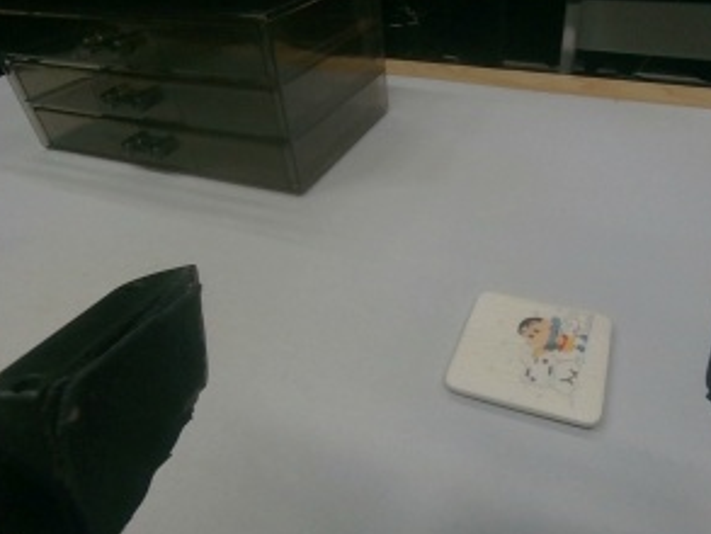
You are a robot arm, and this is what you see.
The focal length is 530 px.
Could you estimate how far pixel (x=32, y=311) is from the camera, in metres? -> Seen from the camera, pixel (x=32, y=311) lies at a depth of 0.274 m.
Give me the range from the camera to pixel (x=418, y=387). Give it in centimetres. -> Seen from the camera, pixel (x=418, y=387) lies at a depth of 20.9 cm.
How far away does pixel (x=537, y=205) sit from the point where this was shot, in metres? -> The estimated depth of pixel (x=537, y=205) from the camera is 0.297 m.
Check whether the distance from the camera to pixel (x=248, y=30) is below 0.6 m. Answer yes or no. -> Yes.
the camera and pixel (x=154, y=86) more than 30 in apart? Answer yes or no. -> No.
